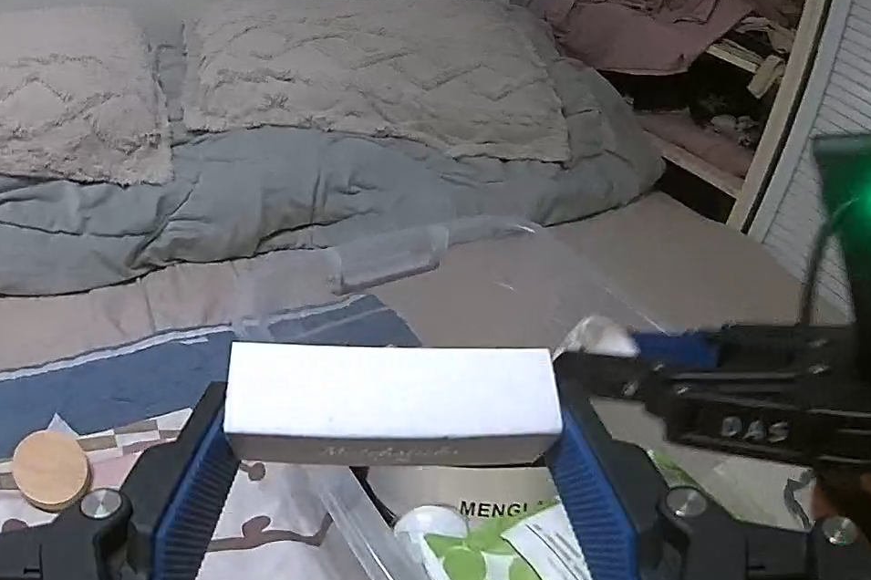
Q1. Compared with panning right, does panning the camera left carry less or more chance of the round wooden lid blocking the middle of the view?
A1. more

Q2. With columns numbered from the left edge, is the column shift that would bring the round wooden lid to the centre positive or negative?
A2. positive

